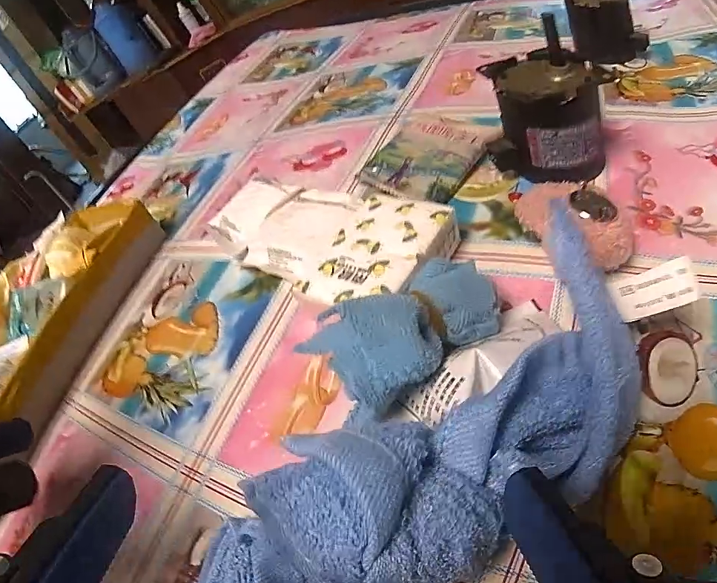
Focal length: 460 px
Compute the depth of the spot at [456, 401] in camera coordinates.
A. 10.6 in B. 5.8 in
B.
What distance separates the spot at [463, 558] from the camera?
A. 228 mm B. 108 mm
B.
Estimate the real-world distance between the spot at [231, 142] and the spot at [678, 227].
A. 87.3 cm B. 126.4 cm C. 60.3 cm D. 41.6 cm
D.
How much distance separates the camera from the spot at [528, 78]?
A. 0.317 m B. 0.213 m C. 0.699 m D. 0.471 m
B.
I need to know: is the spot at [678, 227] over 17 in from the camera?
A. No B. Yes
A.
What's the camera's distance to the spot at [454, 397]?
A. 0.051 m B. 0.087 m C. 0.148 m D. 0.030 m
C.
